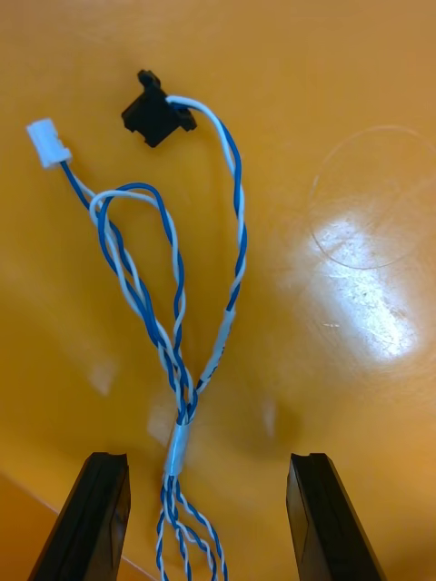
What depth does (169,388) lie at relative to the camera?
0.10 m

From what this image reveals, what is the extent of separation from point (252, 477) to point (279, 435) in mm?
19

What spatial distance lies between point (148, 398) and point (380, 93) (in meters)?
0.09

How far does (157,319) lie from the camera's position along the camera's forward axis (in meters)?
0.09

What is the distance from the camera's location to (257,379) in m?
0.10

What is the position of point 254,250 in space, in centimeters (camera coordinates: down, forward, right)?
(-1.0, 8.6, 1.1)

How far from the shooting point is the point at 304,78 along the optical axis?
7.3 centimetres

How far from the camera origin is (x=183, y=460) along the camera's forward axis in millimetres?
110

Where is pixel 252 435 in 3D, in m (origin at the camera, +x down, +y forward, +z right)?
(0.044, 0.108, 0.013)

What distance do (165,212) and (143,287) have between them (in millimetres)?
19

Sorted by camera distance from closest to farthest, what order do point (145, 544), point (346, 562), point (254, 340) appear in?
point (346, 562) < point (254, 340) < point (145, 544)

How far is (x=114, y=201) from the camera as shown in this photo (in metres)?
0.08

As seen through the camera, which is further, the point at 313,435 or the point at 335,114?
the point at 313,435

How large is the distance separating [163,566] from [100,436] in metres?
0.06

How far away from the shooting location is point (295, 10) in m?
0.07

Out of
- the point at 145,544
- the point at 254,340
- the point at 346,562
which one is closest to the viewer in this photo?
the point at 346,562

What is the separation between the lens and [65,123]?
0.07 m

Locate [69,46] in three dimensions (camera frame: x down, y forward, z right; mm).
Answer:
(-48, 70, -28)

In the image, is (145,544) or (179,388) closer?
(179,388)

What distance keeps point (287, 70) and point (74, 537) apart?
0.10 metres

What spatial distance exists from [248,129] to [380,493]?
0.403 feet

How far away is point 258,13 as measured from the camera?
69 millimetres

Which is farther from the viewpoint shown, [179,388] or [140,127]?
[179,388]
